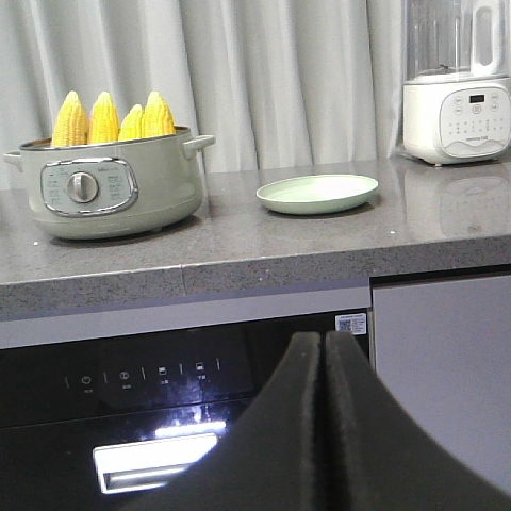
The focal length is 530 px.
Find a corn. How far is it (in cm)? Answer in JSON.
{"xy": [111, 117], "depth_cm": 86.6}
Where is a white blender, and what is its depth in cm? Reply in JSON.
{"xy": [457, 86], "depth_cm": 103.7}
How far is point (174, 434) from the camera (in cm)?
72.1
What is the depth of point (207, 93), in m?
1.202
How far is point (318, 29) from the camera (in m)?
1.191
